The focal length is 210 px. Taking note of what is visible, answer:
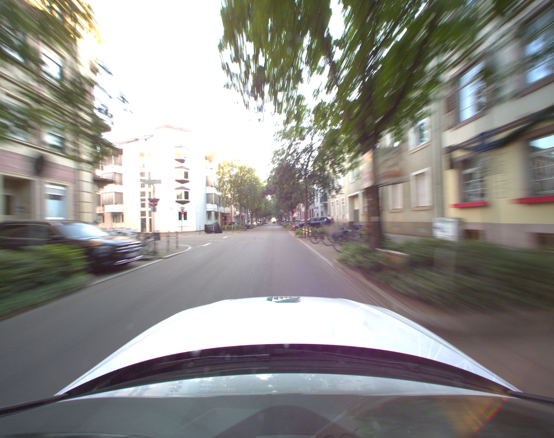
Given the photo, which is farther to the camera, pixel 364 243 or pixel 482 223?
pixel 482 223

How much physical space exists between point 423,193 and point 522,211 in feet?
16.5

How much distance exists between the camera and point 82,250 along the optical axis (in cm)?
523

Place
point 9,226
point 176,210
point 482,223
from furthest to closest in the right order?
point 176,210, point 482,223, point 9,226

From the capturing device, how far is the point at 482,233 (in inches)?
329

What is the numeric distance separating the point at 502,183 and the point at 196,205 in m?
30.6

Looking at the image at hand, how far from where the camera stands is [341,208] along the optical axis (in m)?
26.2

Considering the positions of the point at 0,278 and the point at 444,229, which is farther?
the point at 444,229

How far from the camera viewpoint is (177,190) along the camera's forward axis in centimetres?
2834

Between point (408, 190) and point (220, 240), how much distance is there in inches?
548

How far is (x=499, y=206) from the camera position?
780cm

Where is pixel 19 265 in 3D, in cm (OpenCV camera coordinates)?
(-532, 95, 421)

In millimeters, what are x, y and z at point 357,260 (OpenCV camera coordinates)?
(1967, 1079, 5351)

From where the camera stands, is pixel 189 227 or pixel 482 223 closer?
pixel 482 223

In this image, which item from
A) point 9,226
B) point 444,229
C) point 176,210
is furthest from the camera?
point 176,210

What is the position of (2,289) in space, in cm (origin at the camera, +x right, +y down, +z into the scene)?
(-503, 127, 374)

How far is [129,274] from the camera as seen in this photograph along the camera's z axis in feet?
21.1

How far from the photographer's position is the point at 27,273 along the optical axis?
13.7ft

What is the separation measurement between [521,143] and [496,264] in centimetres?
666

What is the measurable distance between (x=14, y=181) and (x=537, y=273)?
58.1ft

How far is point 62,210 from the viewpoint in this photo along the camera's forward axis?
1133 cm

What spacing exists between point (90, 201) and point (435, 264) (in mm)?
17084

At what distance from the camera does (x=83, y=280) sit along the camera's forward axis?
513 cm
